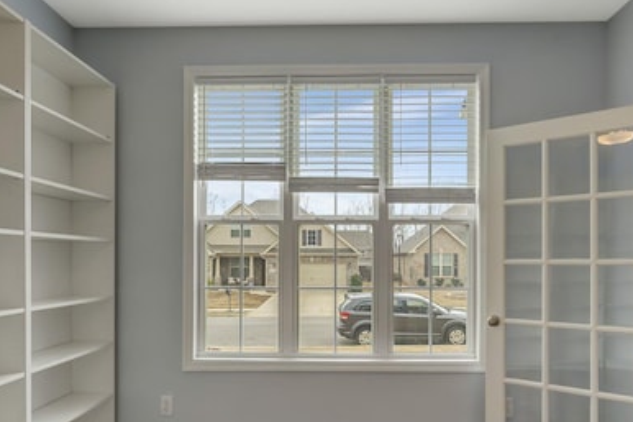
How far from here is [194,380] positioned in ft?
10.8

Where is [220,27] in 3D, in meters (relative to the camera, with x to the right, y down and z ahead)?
(-0.60, -1.15, 3.49)

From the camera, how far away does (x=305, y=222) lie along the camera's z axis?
133 inches

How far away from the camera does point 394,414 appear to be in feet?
10.4

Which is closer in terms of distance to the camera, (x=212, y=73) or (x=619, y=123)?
(x=619, y=123)

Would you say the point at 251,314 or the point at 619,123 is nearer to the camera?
the point at 619,123

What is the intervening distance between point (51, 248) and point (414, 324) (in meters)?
2.20

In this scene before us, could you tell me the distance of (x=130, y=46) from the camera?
3510 mm

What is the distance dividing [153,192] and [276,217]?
79 cm

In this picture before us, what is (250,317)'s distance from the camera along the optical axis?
3358 mm

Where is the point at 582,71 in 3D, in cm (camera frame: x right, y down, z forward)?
(166, -86, 333)

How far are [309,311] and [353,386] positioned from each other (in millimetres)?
549

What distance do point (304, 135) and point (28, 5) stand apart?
1.65 m

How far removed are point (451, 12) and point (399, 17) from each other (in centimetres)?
31

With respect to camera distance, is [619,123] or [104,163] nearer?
[619,123]

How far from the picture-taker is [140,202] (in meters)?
3.40

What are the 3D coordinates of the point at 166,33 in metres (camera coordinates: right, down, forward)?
(-0.94, -1.11, 3.50)

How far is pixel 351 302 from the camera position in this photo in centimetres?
332

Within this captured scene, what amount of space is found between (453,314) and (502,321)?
0.35 metres

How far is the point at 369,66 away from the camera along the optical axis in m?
3.38

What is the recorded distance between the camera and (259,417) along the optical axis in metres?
3.24
